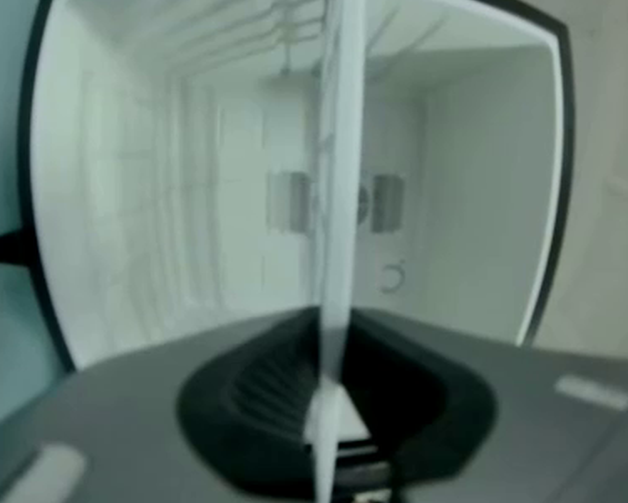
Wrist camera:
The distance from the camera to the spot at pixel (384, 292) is 404 millimetres.
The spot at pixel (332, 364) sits 109 millimetres from the camera.
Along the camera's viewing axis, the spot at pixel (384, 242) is 374 millimetres out.
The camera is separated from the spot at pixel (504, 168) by 198 millimetres.
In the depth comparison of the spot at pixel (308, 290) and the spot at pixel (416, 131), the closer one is the spot at pixel (416, 131).
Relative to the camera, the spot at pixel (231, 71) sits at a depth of 237 millimetres.
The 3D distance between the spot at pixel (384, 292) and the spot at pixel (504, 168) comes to 260 millimetres.
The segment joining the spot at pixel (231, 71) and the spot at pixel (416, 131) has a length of 265 millimetres.
